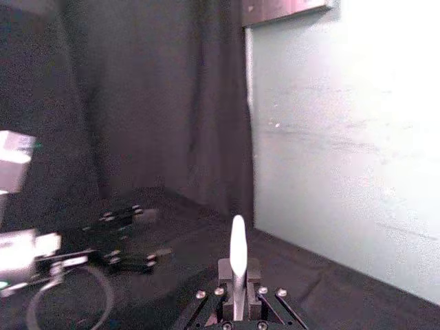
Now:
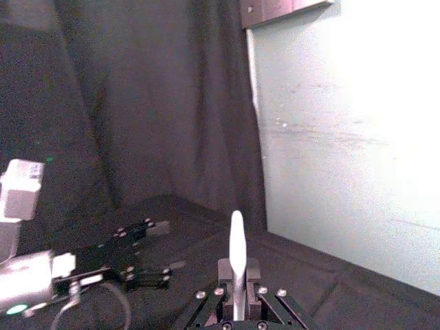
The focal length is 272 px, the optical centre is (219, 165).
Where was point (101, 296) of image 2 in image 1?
[82, 280]
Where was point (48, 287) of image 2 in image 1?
[29, 265]
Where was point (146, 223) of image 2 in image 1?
[134, 209]
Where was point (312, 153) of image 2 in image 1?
[303, 154]
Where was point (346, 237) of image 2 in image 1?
[331, 239]
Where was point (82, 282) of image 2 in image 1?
[65, 263]
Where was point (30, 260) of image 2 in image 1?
[14, 238]
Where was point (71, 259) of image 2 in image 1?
[55, 239]
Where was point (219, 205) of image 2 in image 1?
[209, 199]
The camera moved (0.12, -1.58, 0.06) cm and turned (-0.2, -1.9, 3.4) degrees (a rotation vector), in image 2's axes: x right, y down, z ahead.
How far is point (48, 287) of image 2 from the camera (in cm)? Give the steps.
In image 1: (29, 265)
Lens distortion: small
Corrected for the turn = (29, 265) rotated by (0.2, 1.9, -3.4) degrees = (48, 272)
Parallax in y = 272 − 287 = -15 px
Pixels from centre = 272 − 165 = 107 px
Depth = (focal length × move down − pixels from centre × move ahead) ÷ parallax = (272 × (-1.58) − 107 × 0.06) ÷ (-15) = (-429.76 − 6.42) ÷ (-15) = -436.18 ÷ (-15) = 29.1 cm
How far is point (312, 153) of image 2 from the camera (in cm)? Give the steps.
In image 1: (303, 154)
Lens distortion: small
Corrected for the turn = (303, 154) rotated by (0.2, 1.9, -3.4) degrees = (312, 148)
Parallax in y = 148 − 153 = -5 px, too small to triangulate
Depth ≈ 79.8 cm
